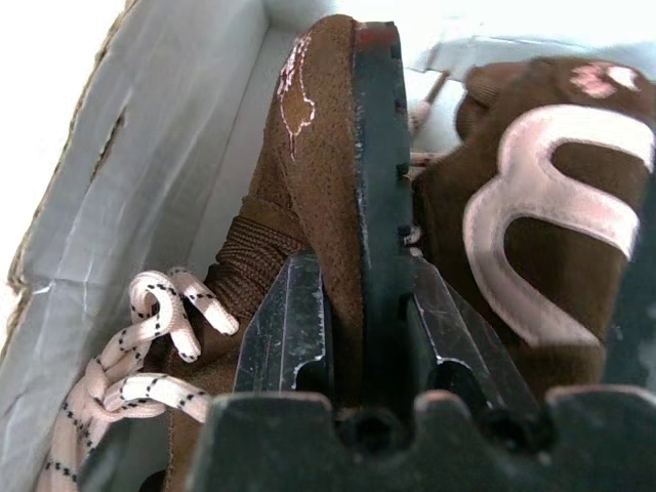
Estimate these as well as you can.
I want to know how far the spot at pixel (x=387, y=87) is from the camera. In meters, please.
0.084 m
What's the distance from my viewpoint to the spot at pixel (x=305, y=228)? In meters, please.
0.086 m
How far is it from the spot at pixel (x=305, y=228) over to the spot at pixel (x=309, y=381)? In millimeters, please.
34 mm
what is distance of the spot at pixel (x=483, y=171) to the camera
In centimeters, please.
12.1 cm
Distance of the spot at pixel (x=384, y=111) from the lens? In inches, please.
3.2 in
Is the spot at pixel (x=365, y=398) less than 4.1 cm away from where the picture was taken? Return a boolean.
false
